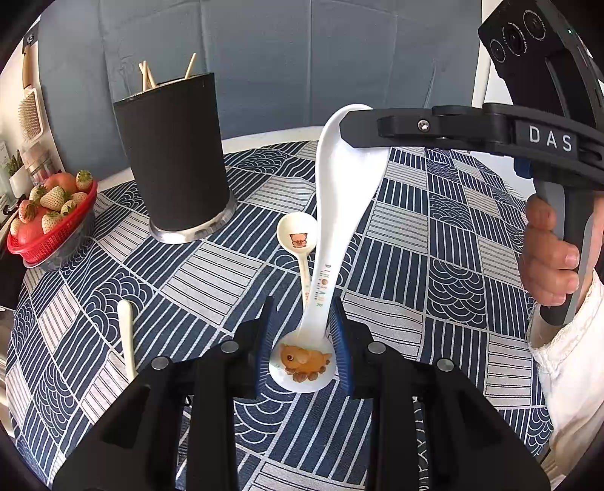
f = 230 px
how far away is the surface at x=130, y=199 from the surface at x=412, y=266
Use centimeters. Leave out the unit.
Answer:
40.4
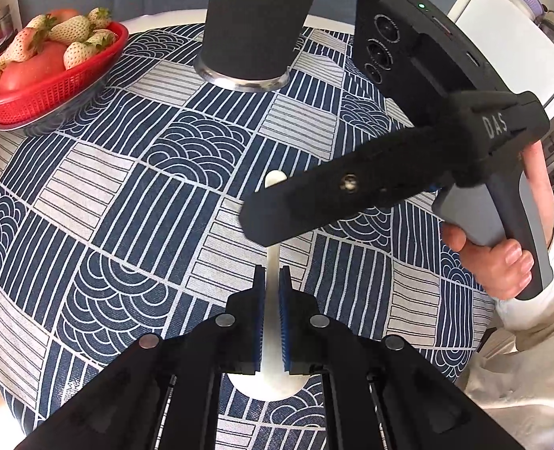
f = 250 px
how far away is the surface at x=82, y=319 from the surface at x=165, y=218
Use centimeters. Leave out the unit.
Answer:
9.4
